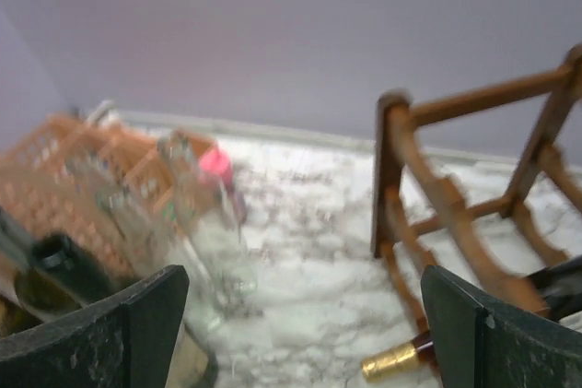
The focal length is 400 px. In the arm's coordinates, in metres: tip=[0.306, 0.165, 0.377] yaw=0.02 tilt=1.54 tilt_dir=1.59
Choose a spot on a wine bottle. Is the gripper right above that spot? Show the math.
Wine bottle: at (572, 282)
Spot straight below the gripper: below the picture
Offset right in the picture ~ 0.259 m
Offset up in the picture ~ 0.143 m
Picture right, in the arm's axes = (cos(yaw), sin(yaw)) = (cos(0.02), sin(0.02)) = (1.000, 0.020)
Picture up, in the arm's axes = (-sin(yaw), cos(yaw)) = (-0.020, 1.000)
Move = offset right * picture right + offset up * picture up = 0.259 * (1.000, 0.020) + 0.143 * (-0.020, 1.000) = (0.256, 0.148) m
Target = tip + move = (0.306, 0.165) + (0.256, 0.148) = (0.562, 0.313) m
Distance to move = sqrt(0.256**2 + 0.148**2) = 0.296 m
Lined up (within 0.02 m)? 0.296 >= 0.02, so no
